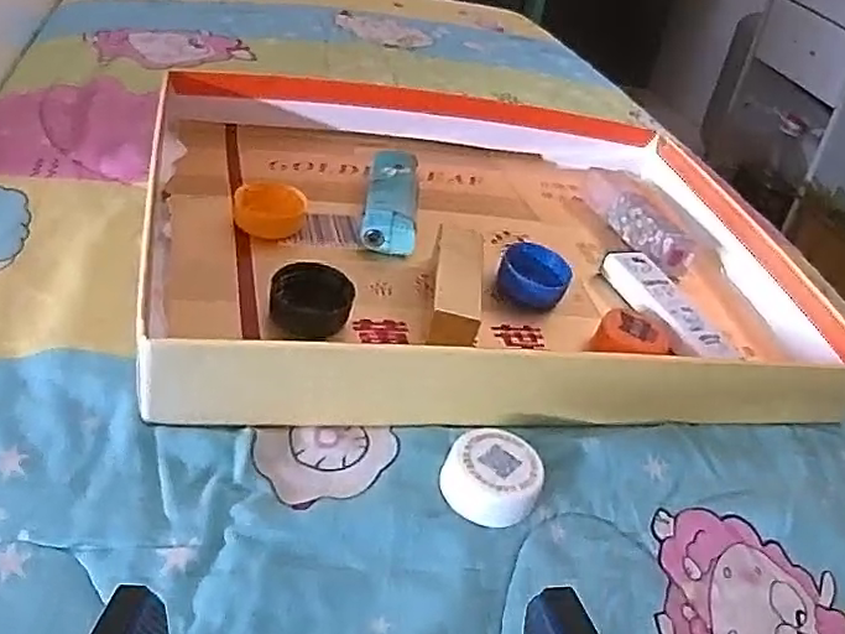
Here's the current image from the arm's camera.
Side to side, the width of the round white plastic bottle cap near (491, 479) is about 3.0 cm.
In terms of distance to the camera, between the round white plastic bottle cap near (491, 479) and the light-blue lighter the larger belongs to the light-blue lighter.
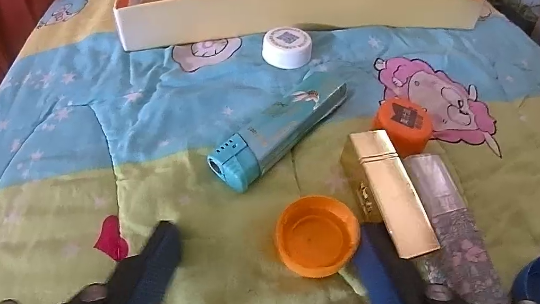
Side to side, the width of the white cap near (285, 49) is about 2.9 cm.
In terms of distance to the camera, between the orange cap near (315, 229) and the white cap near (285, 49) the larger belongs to the white cap.
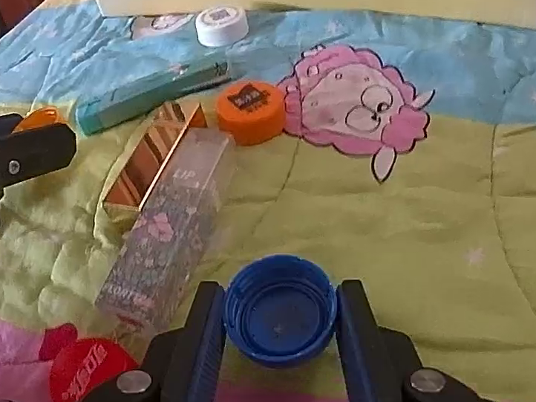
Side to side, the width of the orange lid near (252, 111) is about 2.9 cm.
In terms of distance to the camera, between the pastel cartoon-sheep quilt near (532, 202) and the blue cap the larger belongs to the pastel cartoon-sheep quilt.
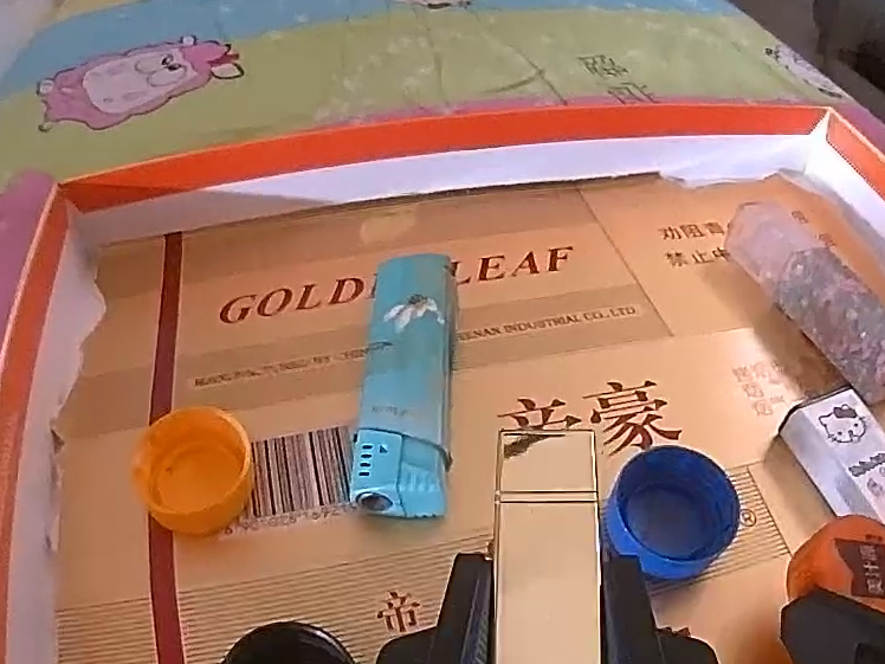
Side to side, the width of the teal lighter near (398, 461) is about 2.2 cm.
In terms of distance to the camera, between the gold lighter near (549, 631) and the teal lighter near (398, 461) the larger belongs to the teal lighter.
